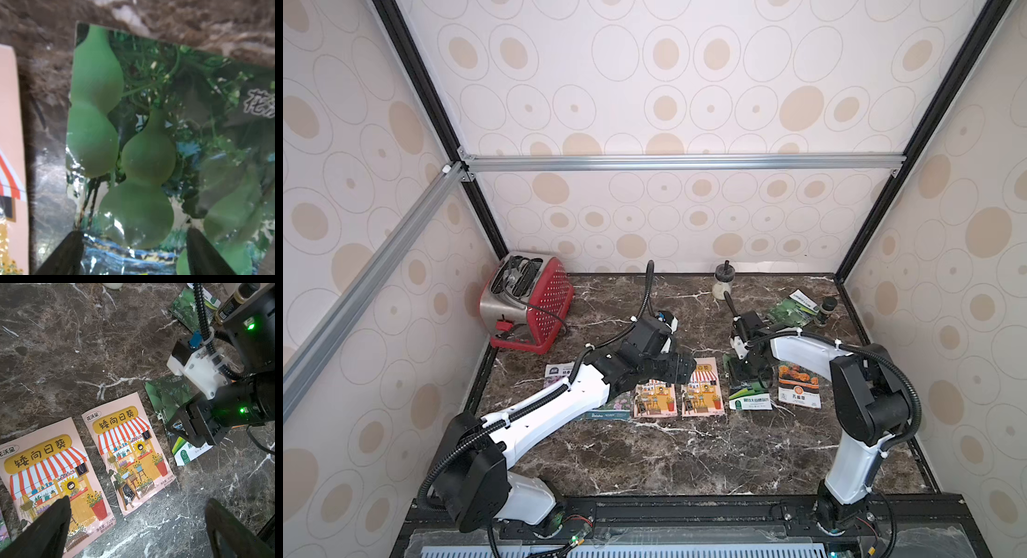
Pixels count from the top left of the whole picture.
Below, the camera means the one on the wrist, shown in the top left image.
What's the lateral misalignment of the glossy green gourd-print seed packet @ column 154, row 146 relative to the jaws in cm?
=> right 1.0
